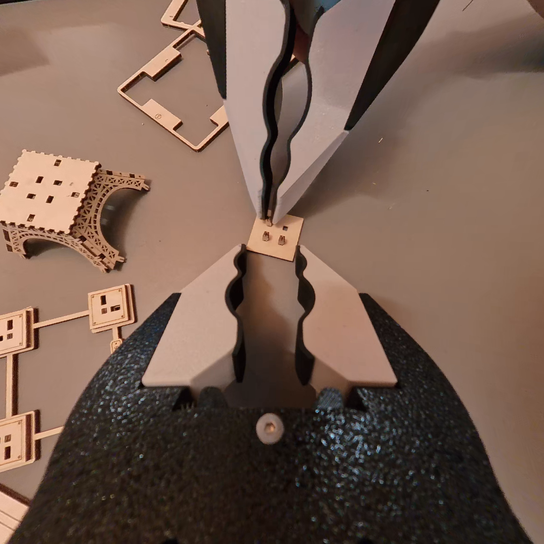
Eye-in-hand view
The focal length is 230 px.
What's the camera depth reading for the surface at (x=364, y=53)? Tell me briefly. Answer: It's roughly 0.088 m from the lens.
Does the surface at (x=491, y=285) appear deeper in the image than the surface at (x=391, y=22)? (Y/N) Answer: Y
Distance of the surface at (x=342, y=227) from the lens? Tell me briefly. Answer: It's roughly 0.159 m from the lens.
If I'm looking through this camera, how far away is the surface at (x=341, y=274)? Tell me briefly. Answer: Estimated at 0.150 m.
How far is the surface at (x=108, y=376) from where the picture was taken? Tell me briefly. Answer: Roughly 0.064 m from the viewpoint.
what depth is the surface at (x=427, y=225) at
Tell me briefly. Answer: 0.159 m or so.
